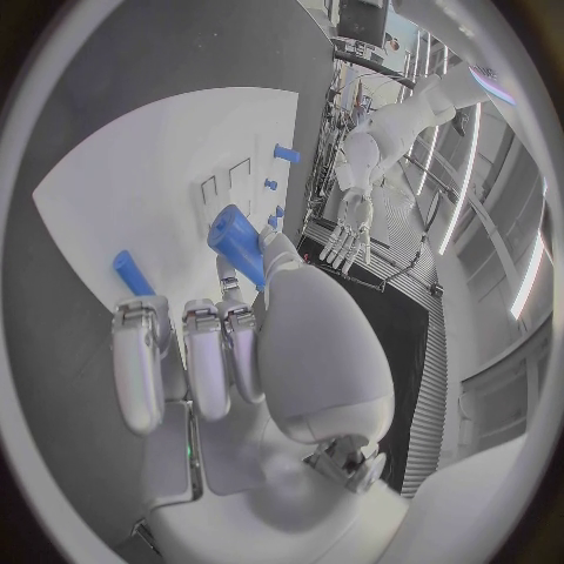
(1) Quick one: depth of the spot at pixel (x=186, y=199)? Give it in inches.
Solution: About 5.1 in.
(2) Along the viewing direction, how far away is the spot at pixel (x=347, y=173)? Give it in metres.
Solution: About 0.304 m.
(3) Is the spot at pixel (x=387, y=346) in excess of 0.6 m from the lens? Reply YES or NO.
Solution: YES.
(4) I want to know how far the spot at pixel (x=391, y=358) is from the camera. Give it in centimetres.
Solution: About 100.9 cm.
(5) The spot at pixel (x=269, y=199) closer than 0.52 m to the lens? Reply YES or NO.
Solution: YES.
